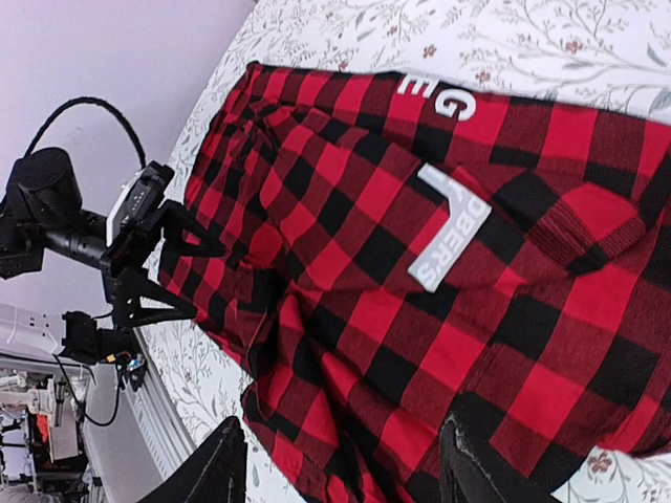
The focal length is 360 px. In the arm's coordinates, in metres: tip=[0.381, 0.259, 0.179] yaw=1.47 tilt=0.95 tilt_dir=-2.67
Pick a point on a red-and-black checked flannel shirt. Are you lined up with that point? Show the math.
Red-and-black checked flannel shirt: pixel (541, 334)
Going straight down, the gripper lands at: (486, 381)
Error right in the image ≈ 0.039 m
Error up in the image ≈ 0.027 m
Image right, in the arm's axes = (cos(yaw), sin(yaw)) = (cos(1.47), sin(1.47)) = (0.101, 0.995)
Image up, in the arm's axes = (-sin(yaw), cos(yaw)) = (-0.995, 0.101)
Move = error right × image right + error up × image up = 0.039 × (0.101, 0.995) + 0.027 × (-0.995, 0.101) = (-0.023, 0.042) m
New position = tip + move = (0.381, 0.259) + (-0.023, 0.042) = (0.358, 0.301) m
Distance to move = √((-0.023)² + 0.042²) = 0.048 m
Lined up (within 0.02 m)? 0.048 ≥ 0.02, so no
